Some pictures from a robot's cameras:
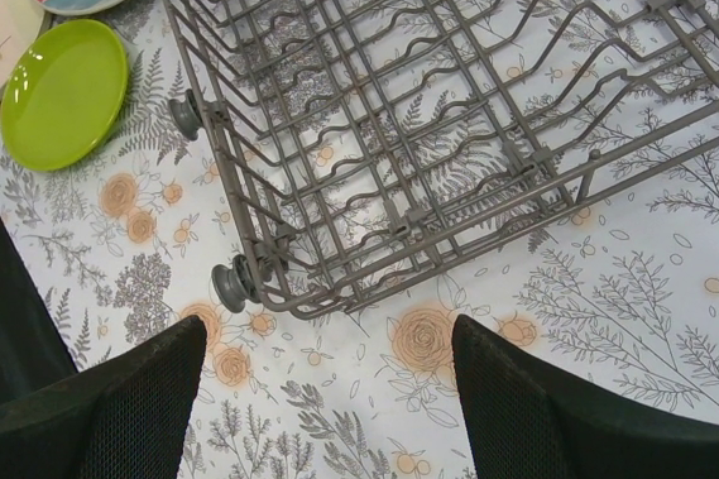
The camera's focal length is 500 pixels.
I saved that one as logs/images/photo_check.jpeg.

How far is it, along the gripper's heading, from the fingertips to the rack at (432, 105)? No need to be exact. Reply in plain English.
Moving straight along its axis, the tool tip reaches the level of the rack at (432, 105) after 0.23 metres.
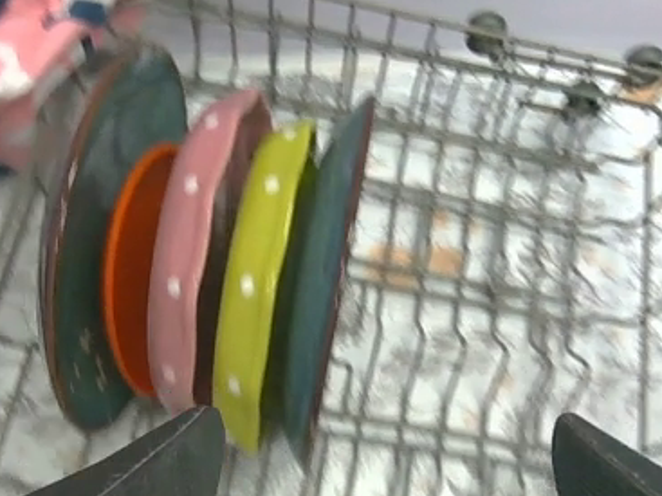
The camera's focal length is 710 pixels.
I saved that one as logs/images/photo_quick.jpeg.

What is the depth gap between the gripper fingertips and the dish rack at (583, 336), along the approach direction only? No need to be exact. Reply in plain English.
For the fingertips to be even with the dish rack at (583, 336), the arm must advance 0.27 metres.
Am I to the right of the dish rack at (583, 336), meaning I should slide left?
no
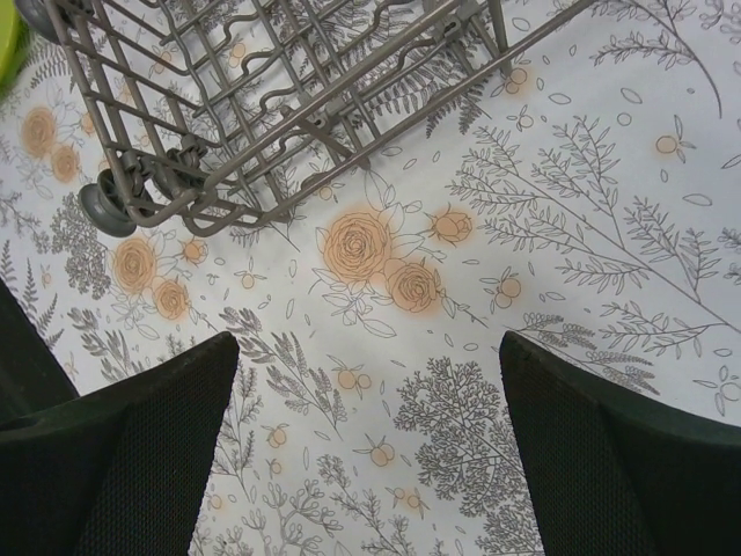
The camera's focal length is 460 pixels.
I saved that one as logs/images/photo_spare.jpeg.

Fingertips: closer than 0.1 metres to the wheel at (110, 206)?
no
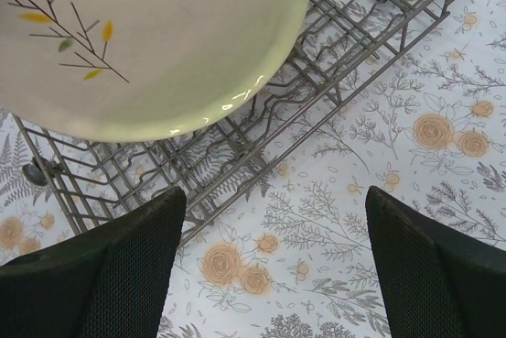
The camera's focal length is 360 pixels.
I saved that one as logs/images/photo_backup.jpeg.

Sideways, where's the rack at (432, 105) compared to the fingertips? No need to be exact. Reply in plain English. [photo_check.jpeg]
Taken left-right from the claw, the rack at (432, 105) is located 0.07 metres to the right.
